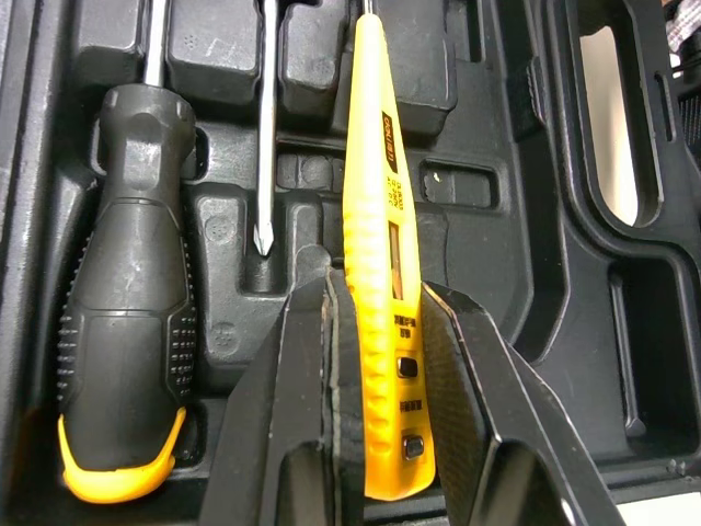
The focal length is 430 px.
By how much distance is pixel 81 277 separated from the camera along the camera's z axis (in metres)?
0.084

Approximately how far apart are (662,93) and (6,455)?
0.213 meters

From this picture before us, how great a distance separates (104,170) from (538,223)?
0.412 ft

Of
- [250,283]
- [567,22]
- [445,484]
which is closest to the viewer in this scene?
[445,484]

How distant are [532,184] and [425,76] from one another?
5.1 cm

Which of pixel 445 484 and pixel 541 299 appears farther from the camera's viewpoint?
pixel 541 299

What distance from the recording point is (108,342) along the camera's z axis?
0.080 m

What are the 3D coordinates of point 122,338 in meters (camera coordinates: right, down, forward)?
(-0.044, 0.014, 0.081)

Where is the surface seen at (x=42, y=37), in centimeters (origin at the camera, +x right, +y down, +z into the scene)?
(-6.9, -5.0, 9.4)

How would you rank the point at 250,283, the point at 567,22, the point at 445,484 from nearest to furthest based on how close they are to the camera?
1. the point at 445,484
2. the point at 250,283
3. the point at 567,22

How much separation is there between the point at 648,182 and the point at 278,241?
0.431ft

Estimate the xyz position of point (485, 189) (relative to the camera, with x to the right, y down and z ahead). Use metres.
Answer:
(0.044, -0.024, 0.140)

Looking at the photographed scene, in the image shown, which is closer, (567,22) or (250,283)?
(250,283)

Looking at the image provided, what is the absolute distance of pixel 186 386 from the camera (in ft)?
0.296

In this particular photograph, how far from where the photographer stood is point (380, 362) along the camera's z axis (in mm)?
84

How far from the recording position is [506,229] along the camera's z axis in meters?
0.137

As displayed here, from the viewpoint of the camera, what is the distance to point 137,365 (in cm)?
8.1

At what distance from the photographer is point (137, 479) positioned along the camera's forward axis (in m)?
0.080

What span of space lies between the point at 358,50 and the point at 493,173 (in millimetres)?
59

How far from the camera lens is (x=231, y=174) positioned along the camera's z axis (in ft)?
0.355

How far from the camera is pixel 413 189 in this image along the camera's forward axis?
5.18 inches
